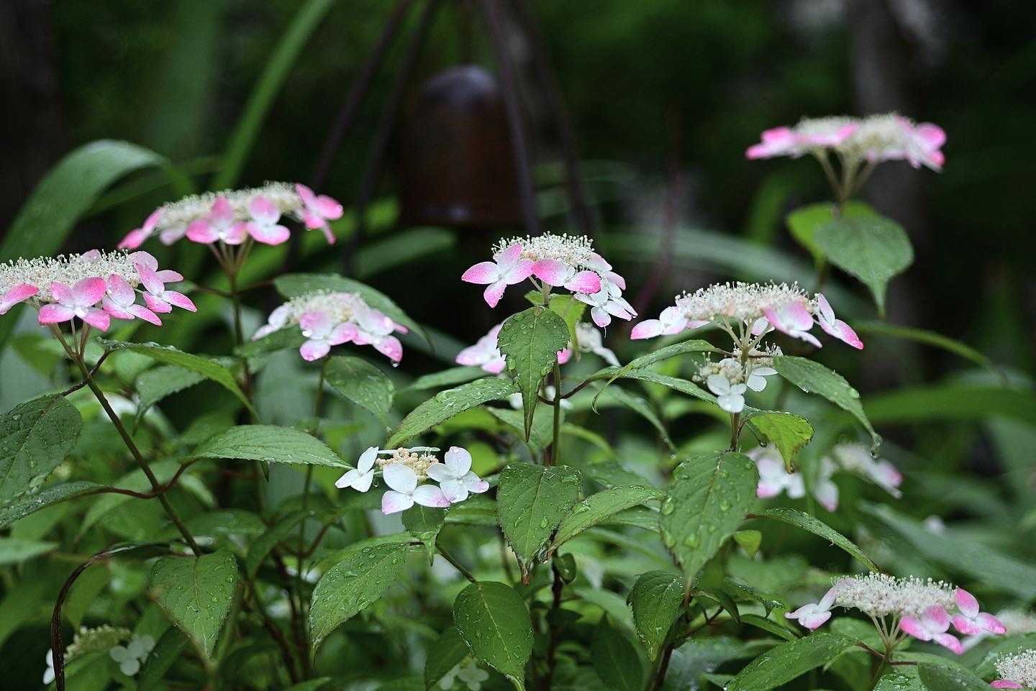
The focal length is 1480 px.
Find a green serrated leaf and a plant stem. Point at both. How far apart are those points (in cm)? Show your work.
Green serrated leaf: pixel (185, 362), depth ≈ 65.3 cm
Plant stem: pixel (138, 457), depth ≈ 65.3 cm
Gap in the image plane ≈ 4.7 cm
Depth gap = 65.3 - 65.3 = 0.0 cm
Distance = sqrt(gap in the image plane^2 + depth gap^2) = sqrt(4.7^2 + 0.0^2) = 4.7 cm
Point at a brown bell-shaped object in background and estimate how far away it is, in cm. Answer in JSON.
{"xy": [457, 154], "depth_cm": 111.1}
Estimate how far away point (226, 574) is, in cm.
64.0
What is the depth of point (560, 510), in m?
0.60
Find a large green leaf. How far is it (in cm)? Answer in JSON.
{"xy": [270, 446], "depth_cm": 64.2}
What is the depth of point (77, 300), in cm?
62.2
